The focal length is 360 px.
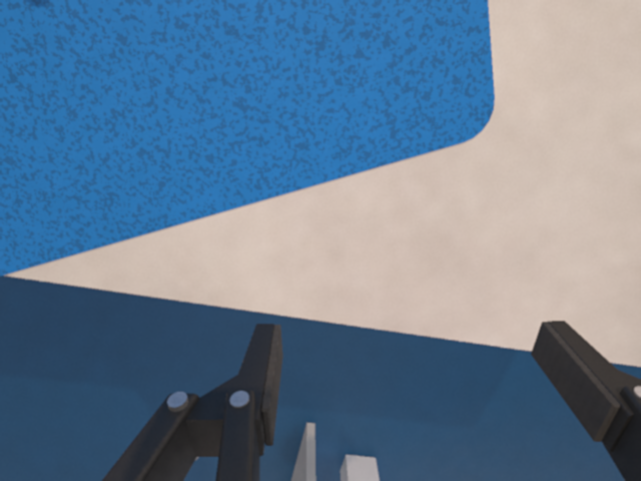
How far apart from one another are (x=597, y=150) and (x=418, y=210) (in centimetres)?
9.1

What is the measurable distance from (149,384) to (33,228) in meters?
1.277

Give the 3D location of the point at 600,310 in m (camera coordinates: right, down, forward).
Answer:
(0.172, 0.043, 0.223)

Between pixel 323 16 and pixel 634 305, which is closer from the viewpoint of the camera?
pixel 323 16

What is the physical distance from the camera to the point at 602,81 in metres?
0.165

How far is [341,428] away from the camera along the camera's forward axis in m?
1.398

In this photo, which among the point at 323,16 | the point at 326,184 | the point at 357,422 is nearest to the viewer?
the point at 323,16

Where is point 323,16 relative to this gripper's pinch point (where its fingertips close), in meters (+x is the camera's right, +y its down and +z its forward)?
(-0.029, -0.126, 0.029)

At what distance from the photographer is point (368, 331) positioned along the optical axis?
3.904 ft

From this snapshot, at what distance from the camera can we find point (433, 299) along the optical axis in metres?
0.216

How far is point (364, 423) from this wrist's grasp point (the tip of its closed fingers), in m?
1.440

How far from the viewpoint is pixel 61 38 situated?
0.151 meters

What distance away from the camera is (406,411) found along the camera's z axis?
1.365 metres

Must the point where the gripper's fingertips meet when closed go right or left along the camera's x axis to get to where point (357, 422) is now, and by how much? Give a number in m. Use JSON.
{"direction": "right", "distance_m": 0.110}

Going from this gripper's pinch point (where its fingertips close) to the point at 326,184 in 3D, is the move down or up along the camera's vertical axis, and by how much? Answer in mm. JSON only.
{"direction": "up", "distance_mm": 61}

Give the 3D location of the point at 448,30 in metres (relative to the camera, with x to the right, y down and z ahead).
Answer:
(0.054, -0.089, 0.154)

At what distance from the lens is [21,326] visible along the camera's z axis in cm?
114.4

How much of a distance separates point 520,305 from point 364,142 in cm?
14.0

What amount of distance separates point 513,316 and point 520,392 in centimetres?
137.4

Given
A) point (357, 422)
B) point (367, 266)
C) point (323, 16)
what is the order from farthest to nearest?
point (357, 422)
point (367, 266)
point (323, 16)

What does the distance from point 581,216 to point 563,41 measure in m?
0.090

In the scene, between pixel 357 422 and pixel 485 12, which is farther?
pixel 357 422

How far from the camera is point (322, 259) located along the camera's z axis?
0.662 ft

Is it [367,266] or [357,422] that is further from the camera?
[357,422]

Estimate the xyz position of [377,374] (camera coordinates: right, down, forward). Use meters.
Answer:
(0.200, 0.472, 1.277)

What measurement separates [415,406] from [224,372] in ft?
2.338

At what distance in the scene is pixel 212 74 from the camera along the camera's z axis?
15.9cm
